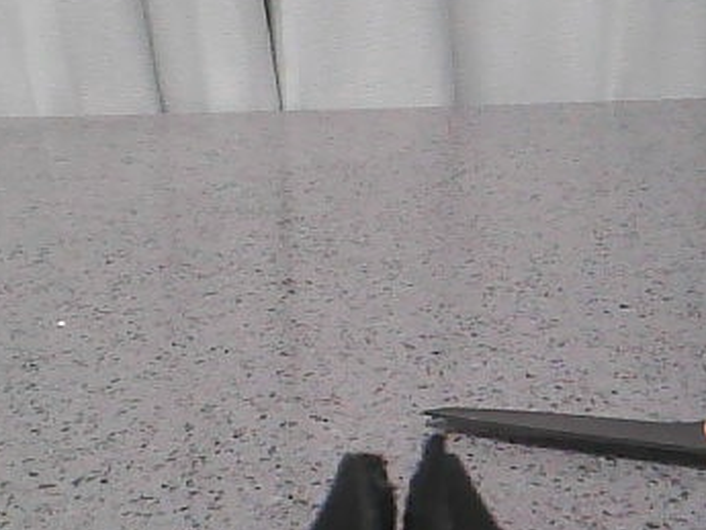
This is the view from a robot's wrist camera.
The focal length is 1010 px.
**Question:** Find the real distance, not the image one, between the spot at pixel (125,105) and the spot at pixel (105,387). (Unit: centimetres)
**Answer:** 32.3

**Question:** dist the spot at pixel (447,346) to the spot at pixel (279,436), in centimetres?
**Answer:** 7.1

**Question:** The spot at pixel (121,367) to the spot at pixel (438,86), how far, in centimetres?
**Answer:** 32.6

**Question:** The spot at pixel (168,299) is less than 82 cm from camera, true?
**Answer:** yes

